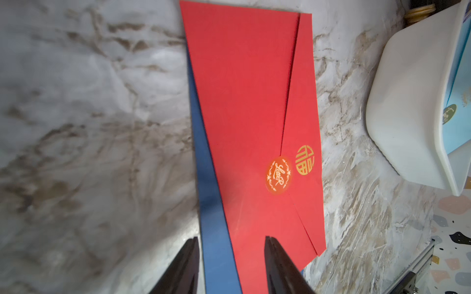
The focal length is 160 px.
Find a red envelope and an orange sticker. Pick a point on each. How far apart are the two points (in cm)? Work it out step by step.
Red envelope: at (251, 47), depth ≈ 11.8 cm
Orange sticker: at (278, 173), depth ≈ 14.3 cm
Difference across the image ≈ 9.1 cm
Depth difference = 14.3 - 11.8 = 2.5 cm
Distance = sqrt(difference across the image^2 + depth difference^2) = sqrt(9.1^2 + 2.5^2) = 9.4 cm
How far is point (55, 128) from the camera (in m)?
0.075
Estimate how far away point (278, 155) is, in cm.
14.1
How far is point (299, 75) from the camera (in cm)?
14.3
